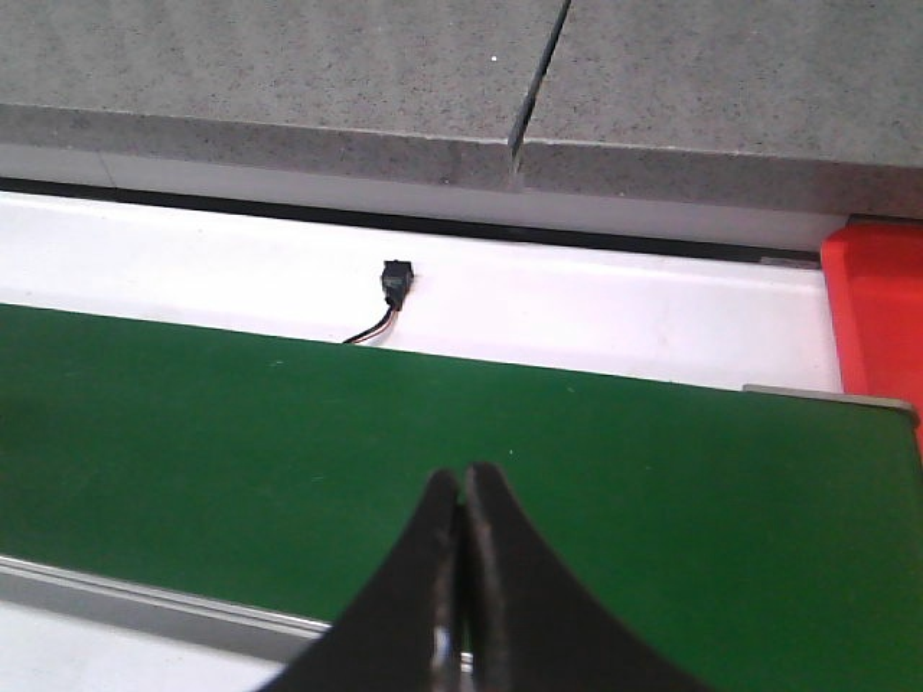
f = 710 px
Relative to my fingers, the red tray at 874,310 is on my right.
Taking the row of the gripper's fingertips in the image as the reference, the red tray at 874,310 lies above it.
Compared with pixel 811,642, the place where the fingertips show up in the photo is higher.
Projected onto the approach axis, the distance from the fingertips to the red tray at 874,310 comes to 0.345 m.
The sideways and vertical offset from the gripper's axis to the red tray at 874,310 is 0.266 m right and 0.081 m down.
